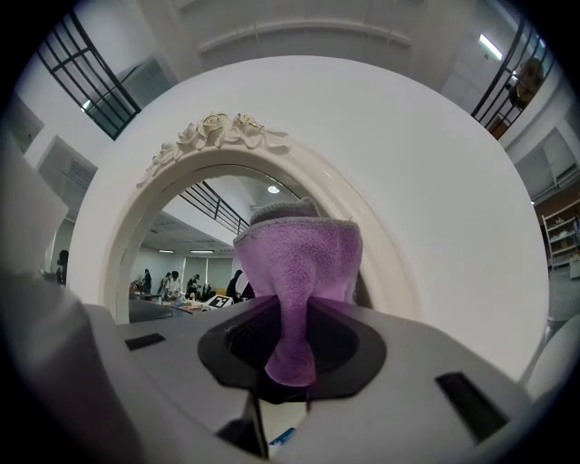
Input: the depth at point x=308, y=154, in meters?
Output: 0.138
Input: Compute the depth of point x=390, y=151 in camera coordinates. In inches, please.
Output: 5.0
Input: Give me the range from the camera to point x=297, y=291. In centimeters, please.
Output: 9.6
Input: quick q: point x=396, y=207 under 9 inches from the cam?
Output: Yes.
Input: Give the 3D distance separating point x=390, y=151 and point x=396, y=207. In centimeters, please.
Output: 7.5
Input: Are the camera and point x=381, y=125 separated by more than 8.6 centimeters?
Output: Yes.
